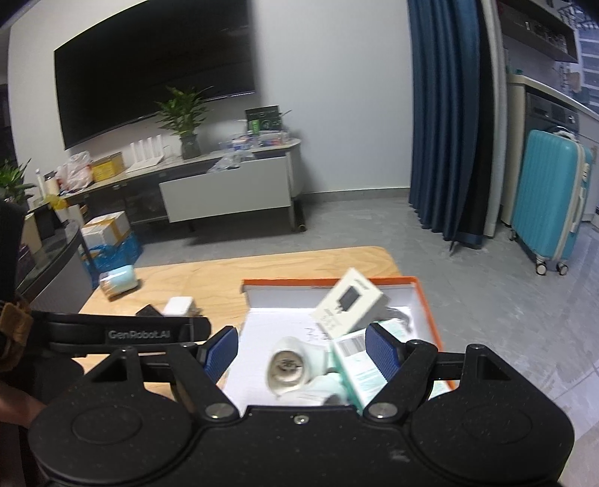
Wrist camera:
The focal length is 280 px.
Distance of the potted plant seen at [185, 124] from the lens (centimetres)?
117.4
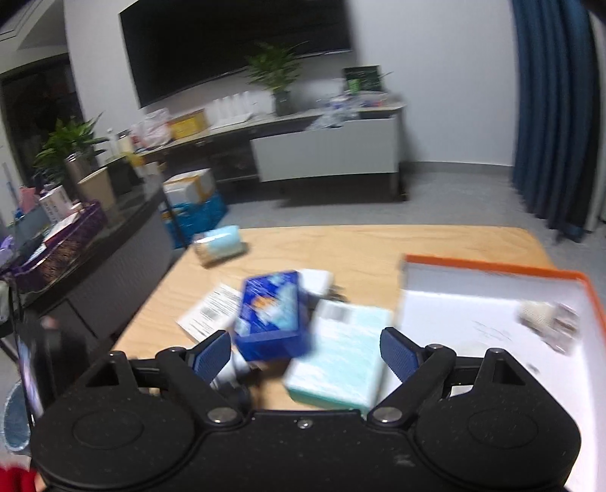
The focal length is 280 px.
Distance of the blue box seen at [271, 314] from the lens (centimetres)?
22.4
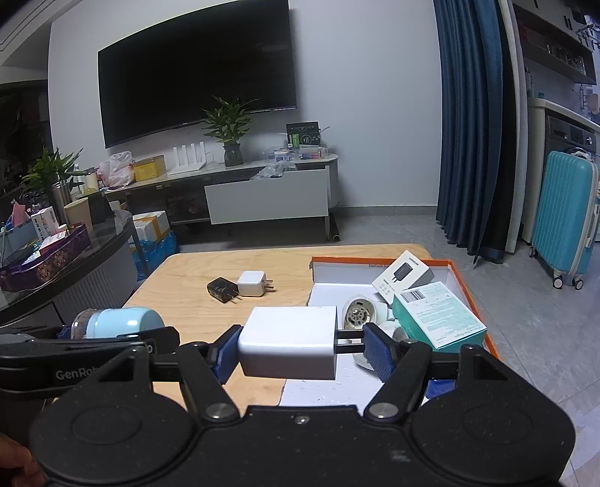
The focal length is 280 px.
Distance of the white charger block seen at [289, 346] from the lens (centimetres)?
11.5
